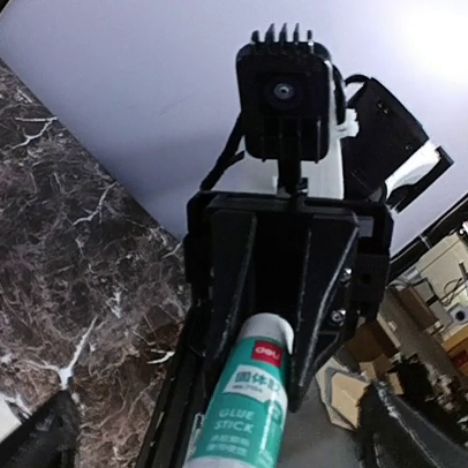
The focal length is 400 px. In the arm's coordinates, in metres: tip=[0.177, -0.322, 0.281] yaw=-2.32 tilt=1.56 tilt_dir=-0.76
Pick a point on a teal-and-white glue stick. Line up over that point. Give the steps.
Teal-and-white glue stick: at (238, 444)
Where the gripper would land: (213, 414)
Offset right in the image ≈ 0.005 m
Offset up in the image ≈ -0.009 m
Image right, in the arm's axes = (cos(yaw), sin(yaw)) = (cos(-2.32), sin(-2.32)) = (-0.681, -0.732)
Image up, in the arm's axes = (-sin(yaw), cos(yaw)) = (0.732, -0.681)
Move = offset right × image right + offset up × image up = 0.005 × (-0.681, -0.732) + (-0.009) × (0.732, -0.681) = (-0.010, 0.002) m
Goal = tip + move = (0.177, -0.322) + (-0.010, 0.002) = (0.167, -0.320) m
Distance to move = √((-0.010)² + 0.002²) = 0.010 m
Lined up before the move (within 0.02 m)? 0.010 < 0.02, so yes
